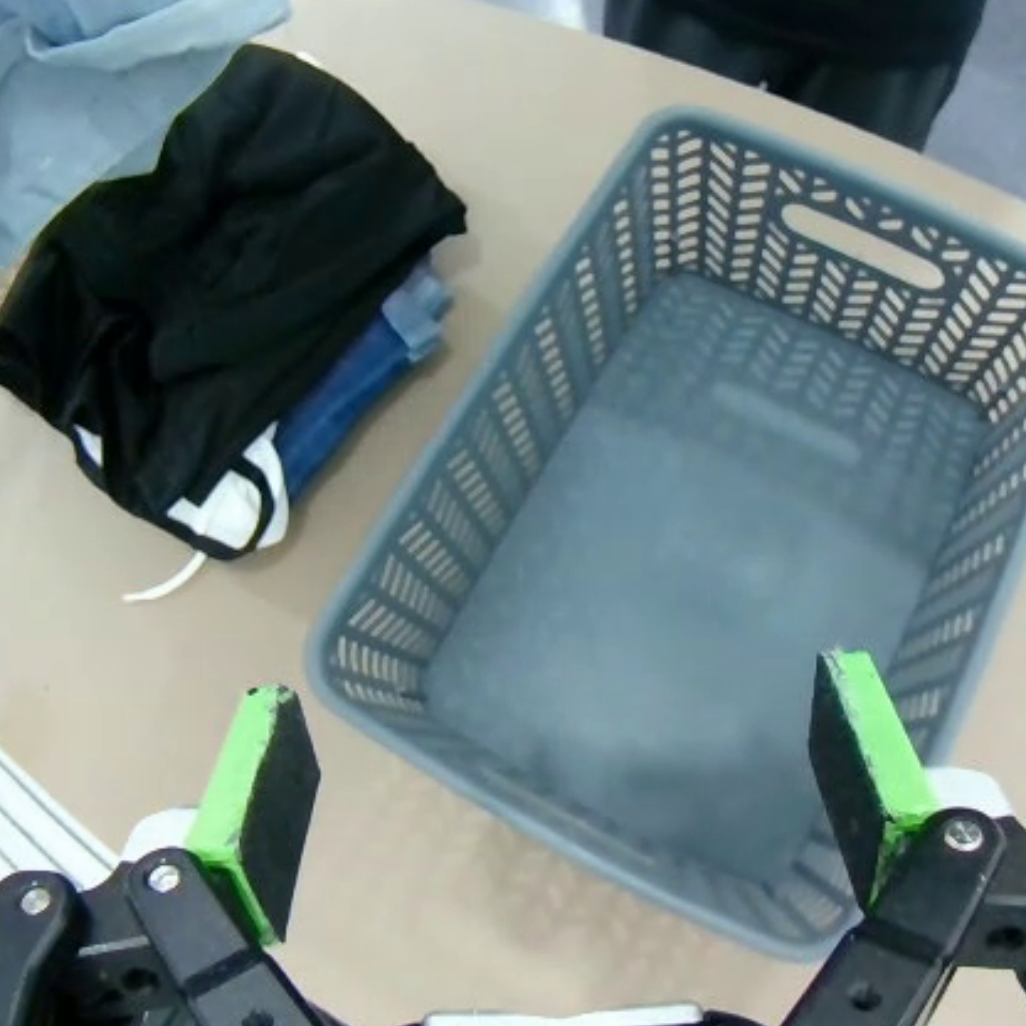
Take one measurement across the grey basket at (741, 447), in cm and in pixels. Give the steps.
True span: about 22.1 cm
Edges: (480, 374), (984, 659)
Apparent span = sqrt((984 - 480)^2 + (659 - 374)^2) = 579 px
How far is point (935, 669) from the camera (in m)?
0.338
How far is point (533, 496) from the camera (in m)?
0.458
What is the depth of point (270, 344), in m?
0.432
